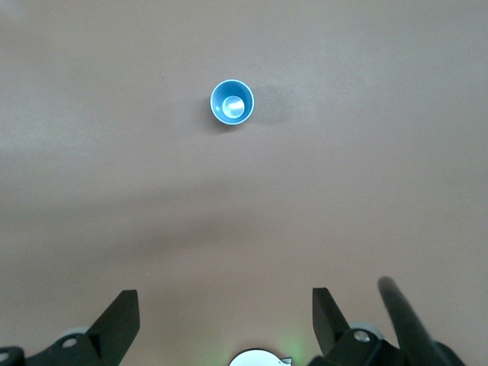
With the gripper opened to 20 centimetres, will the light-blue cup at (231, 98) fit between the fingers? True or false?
true
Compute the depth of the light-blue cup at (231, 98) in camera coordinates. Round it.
61 centimetres, roughly.
